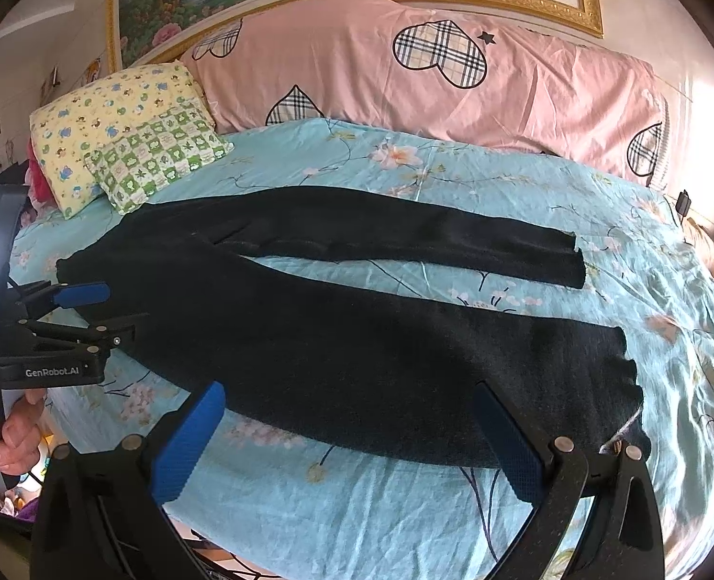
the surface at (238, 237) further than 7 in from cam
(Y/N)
Y
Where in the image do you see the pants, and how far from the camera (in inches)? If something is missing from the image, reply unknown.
(351, 343), 7.6 in
